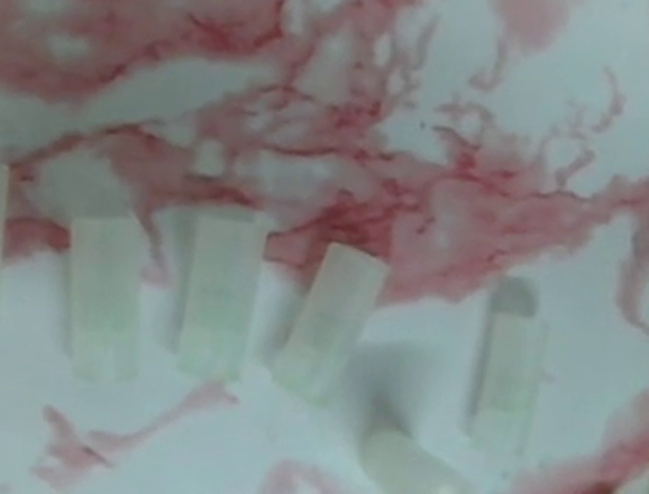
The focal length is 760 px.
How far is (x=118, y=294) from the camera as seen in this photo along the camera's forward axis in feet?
0.556

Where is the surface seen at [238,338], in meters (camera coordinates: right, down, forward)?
(-0.020, 0.021, 0.178)

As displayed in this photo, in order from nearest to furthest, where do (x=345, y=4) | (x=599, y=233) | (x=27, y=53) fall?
1. (x=27, y=53)
2. (x=345, y=4)
3. (x=599, y=233)

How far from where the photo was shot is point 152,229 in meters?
0.171

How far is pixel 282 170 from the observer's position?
179mm

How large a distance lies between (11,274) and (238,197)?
55 millimetres

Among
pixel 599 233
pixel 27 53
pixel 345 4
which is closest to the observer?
pixel 27 53

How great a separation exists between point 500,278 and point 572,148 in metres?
0.041

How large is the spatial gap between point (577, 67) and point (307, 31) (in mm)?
79

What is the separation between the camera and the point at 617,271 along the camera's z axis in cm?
20.8

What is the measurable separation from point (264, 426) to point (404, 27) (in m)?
0.103

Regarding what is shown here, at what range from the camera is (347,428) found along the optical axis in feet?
0.614

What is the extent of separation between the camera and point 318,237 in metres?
0.182

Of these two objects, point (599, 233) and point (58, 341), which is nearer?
point (58, 341)

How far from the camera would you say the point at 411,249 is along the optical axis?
0.189m

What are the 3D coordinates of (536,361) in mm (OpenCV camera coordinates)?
(58, 32, 202)

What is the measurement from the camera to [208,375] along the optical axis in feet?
0.579

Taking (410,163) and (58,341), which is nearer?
(58,341)

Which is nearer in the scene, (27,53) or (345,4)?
(27,53)

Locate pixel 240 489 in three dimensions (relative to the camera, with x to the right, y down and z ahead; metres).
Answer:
(-0.019, 0.060, 0.181)

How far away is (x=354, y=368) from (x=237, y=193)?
51 mm

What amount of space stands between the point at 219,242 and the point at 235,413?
0.135ft

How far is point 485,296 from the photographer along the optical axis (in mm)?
196
